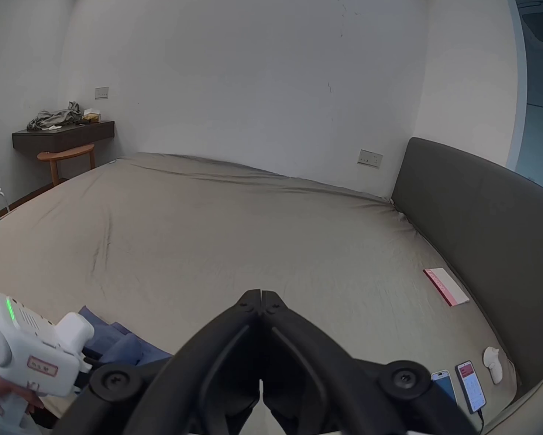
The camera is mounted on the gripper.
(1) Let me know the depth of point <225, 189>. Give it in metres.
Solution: 1.042 metres
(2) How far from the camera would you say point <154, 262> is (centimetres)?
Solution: 51.5 centimetres
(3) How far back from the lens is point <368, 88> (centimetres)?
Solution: 113.2 centimetres
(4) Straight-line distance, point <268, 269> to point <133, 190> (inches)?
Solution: 28.9 inches
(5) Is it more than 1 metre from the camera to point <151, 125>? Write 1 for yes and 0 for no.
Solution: 1
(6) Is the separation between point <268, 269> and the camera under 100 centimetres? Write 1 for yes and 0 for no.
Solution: 1
